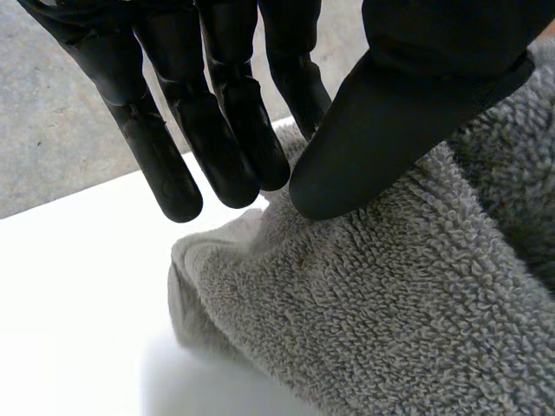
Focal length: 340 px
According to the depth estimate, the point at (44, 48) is 21.4 inches from the camera.
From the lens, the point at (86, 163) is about 24.5 inches away.
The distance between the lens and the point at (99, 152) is 24.7 inches.
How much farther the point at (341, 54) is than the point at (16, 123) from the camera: 10.7 inches.
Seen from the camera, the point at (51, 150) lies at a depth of 23.2 inches.
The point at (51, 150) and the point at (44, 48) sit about 6.4 inches from each other.
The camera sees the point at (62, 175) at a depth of 23.9 inches.
